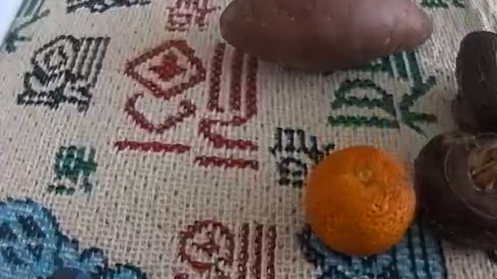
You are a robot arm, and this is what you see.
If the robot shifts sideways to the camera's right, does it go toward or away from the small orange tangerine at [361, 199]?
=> toward
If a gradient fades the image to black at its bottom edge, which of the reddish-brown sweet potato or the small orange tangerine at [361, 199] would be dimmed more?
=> the small orange tangerine
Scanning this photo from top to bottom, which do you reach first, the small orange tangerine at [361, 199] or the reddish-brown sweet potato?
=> the reddish-brown sweet potato
